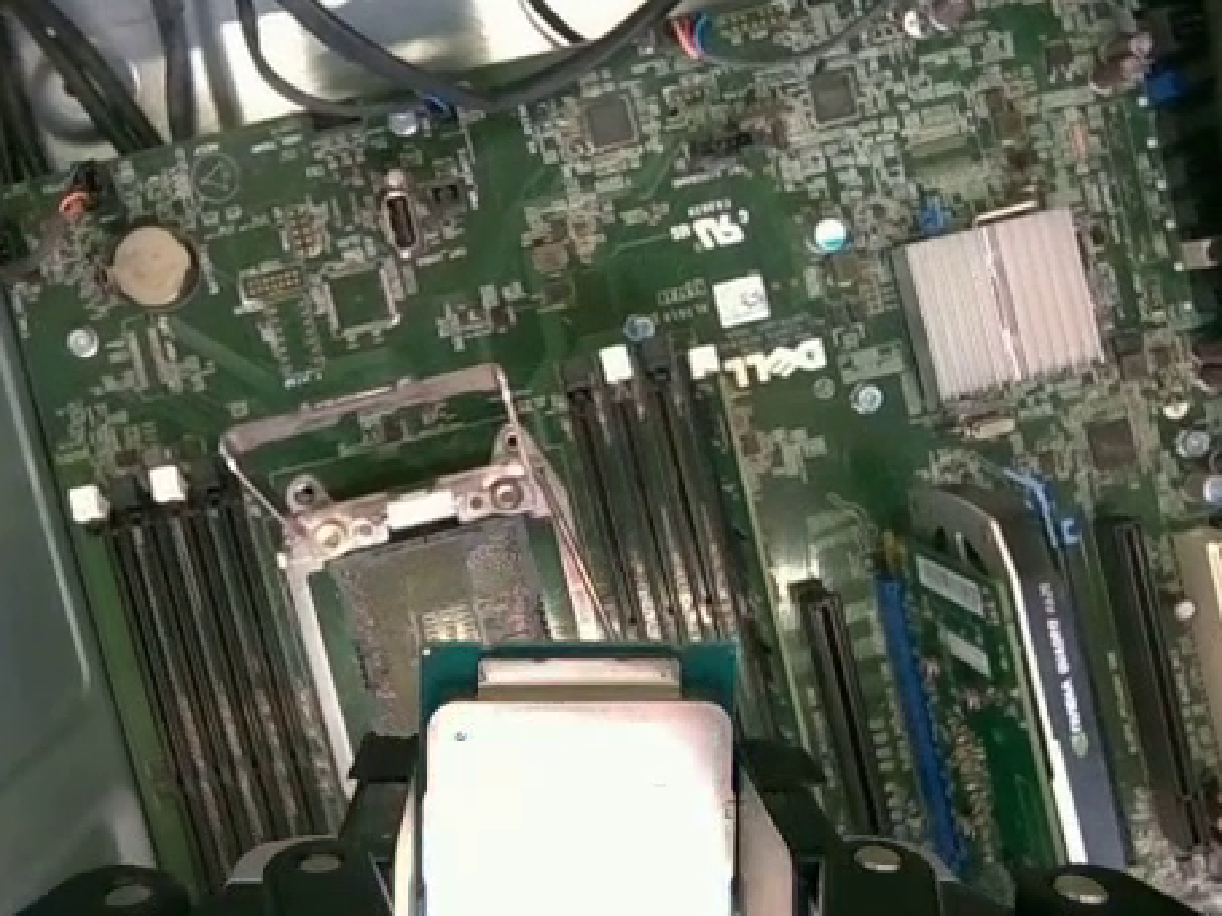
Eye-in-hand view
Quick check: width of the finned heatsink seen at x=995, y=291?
45 mm.
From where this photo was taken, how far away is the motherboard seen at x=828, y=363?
282 mm.
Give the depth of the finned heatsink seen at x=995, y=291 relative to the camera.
271 mm.
